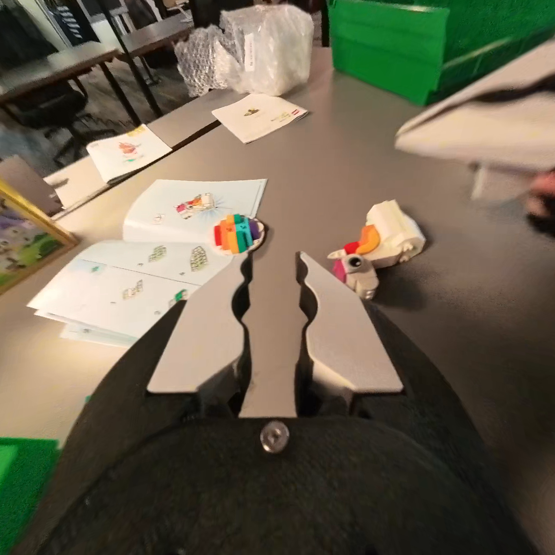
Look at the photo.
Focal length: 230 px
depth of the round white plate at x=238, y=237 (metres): 0.25
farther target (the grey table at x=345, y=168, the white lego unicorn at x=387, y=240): grey table
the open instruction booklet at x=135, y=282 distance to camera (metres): 0.23
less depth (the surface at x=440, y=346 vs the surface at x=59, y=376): surface at x=440, y=346
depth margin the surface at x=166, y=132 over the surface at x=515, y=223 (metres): 0.25
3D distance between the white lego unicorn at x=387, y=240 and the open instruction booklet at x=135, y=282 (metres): 0.24
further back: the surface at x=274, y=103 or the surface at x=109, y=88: surface at x=109, y=88
